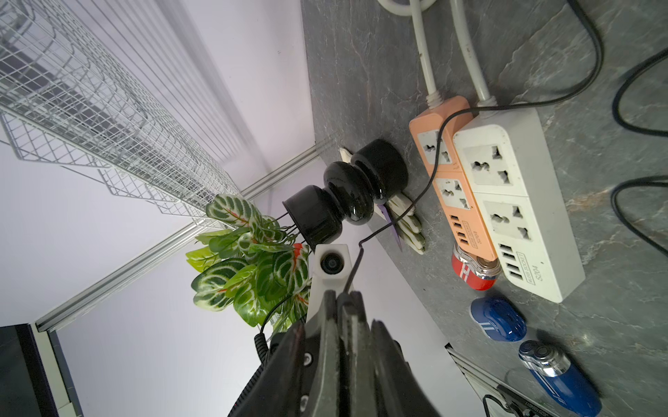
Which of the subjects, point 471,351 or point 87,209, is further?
point 471,351

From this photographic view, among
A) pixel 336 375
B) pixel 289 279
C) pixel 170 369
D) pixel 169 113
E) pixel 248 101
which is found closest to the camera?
pixel 336 375

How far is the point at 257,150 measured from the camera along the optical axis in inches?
26.43

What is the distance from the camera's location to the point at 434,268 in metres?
0.464

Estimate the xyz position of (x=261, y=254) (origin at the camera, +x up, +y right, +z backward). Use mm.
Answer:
(-52, -79, -250)

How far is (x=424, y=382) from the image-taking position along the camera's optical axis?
26.72 inches

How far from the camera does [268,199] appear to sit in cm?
80.9

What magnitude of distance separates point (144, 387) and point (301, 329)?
0.878m

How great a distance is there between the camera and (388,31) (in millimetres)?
243

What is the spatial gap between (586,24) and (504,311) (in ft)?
0.958

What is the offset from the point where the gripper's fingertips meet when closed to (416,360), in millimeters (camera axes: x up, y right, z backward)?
(-385, 237, -595)

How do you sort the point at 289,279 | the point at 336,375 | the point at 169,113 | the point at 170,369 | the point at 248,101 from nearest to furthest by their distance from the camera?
1. the point at 336,375
2. the point at 289,279
3. the point at 169,113
4. the point at 248,101
5. the point at 170,369

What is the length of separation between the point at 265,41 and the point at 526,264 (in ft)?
1.603

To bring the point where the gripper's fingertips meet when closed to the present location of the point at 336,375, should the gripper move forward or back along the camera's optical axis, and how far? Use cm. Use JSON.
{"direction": "back", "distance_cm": 1.9}

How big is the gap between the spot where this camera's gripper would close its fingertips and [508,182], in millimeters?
167

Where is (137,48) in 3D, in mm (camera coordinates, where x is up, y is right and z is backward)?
(203, -281, -330)

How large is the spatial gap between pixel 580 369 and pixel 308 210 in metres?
0.359

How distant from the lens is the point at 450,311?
51.1cm

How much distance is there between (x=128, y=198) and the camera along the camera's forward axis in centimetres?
51.0

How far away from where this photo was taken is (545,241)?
17.8 centimetres

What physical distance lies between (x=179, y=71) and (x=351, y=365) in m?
0.475

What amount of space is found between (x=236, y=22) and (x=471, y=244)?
453mm

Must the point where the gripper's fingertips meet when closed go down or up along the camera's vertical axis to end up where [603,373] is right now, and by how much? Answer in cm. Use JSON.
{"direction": "down", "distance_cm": 11.1}

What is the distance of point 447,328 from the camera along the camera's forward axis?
59.3 cm

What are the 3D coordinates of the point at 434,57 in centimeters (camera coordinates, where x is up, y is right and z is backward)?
(12.3, 8.9, -21.2)

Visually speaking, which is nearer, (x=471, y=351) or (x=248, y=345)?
(x=471, y=351)

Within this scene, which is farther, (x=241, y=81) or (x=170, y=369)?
(x=170, y=369)
